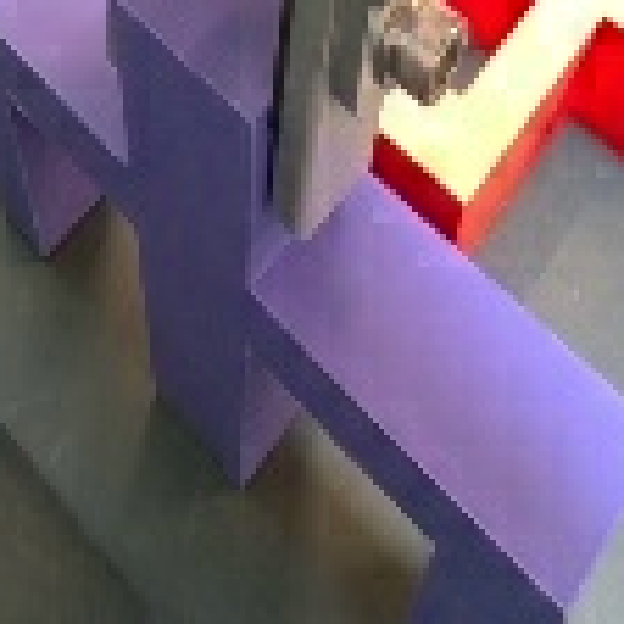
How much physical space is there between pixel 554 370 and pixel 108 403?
10.8cm

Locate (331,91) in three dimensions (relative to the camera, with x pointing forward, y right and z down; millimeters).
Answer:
(131, 3, -25)

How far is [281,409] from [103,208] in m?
0.072

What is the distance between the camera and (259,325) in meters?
0.172

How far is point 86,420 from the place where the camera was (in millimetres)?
215

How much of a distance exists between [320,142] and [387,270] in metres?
0.038

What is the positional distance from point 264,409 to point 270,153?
0.213 feet

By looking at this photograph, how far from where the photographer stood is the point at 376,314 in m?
0.168

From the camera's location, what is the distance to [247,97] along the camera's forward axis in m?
0.139

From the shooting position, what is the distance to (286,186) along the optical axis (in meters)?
0.146

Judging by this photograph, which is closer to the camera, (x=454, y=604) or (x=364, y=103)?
(x=364, y=103)

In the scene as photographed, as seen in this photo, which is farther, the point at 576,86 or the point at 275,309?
the point at 576,86

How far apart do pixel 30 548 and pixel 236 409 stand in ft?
0.164

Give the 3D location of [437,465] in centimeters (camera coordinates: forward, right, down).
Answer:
(15.7, 2.1, 2.0)

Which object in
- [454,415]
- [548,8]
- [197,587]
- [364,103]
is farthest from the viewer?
[548,8]

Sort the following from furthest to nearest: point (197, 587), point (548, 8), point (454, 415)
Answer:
point (548, 8), point (197, 587), point (454, 415)

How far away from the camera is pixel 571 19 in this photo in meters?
0.239

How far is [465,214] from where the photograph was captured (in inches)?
8.55

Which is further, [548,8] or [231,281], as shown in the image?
[548,8]

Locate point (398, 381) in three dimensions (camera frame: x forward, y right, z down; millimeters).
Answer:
(163, 15, 9)

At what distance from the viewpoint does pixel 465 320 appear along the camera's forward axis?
6.66 inches

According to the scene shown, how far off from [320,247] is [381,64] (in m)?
0.051

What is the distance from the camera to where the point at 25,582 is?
0.169m
